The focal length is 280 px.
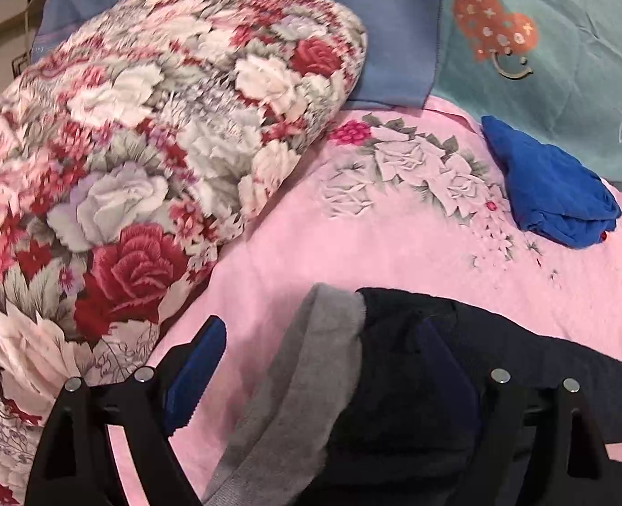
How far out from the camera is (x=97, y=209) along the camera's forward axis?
0.386 feet

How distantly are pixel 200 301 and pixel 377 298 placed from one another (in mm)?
128

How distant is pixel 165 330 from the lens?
6.98 inches

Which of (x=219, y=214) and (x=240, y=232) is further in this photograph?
(x=240, y=232)

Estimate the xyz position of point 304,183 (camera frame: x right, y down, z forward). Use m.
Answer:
(-0.007, -0.072, 0.283)

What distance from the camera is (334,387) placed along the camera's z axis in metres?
0.145

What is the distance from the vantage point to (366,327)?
6.74 inches

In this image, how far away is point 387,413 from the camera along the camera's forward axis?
136mm

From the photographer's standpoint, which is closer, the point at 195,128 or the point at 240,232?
the point at 195,128

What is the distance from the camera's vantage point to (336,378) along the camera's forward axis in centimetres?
14.8

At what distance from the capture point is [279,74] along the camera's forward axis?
223 millimetres

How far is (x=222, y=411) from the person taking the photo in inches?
5.87

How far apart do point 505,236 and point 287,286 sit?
0.232 metres

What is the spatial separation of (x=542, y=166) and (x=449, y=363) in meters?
0.335

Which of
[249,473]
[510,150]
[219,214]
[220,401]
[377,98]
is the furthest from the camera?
[377,98]

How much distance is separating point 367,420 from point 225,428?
8.5 cm

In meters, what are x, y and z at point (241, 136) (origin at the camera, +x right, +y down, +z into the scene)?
(-0.053, -0.087, 0.194)

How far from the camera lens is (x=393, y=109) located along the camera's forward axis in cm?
37.0

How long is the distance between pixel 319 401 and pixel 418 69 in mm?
430

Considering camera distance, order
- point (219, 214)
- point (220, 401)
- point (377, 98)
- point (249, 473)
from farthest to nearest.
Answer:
point (377, 98), point (219, 214), point (220, 401), point (249, 473)

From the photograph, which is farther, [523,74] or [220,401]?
[523,74]

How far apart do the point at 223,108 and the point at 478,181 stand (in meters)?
0.292

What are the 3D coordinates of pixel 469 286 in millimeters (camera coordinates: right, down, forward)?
(139, 31, 217)
